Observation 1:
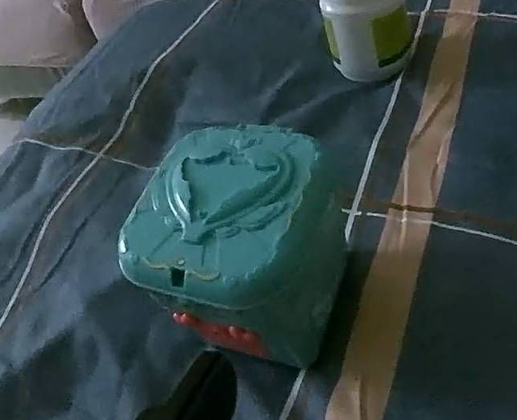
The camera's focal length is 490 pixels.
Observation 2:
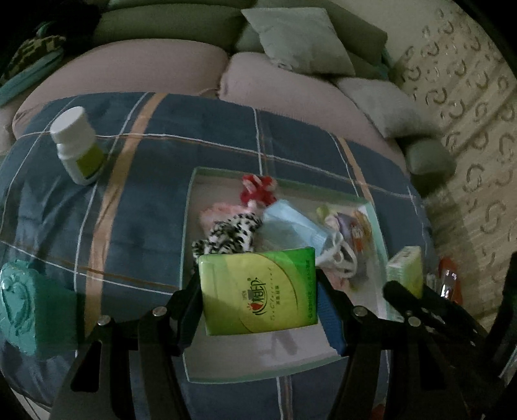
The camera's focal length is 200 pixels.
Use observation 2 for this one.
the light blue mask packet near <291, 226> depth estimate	20 cm
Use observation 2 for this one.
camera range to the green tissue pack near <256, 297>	9 cm
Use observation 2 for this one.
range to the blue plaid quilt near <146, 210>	21 cm
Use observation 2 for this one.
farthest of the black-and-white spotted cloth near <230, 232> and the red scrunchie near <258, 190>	the red scrunchie
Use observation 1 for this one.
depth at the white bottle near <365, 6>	29 cm
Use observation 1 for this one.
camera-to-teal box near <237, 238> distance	18 cm
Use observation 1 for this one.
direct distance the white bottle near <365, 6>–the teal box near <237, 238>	20 cm
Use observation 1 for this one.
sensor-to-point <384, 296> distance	23 cm
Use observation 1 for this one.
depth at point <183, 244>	18 cm
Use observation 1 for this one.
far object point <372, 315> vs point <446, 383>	point <372, 315>
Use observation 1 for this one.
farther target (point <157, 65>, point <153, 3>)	point <153, 3>
